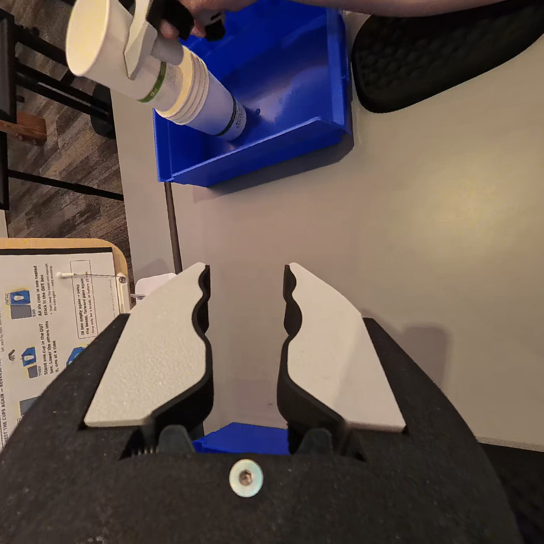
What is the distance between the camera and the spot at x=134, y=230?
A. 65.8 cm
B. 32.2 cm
A
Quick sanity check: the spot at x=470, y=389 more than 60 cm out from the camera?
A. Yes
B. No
B
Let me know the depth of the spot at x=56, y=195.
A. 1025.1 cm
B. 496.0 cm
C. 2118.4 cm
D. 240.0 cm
D
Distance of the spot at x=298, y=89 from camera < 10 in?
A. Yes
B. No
B
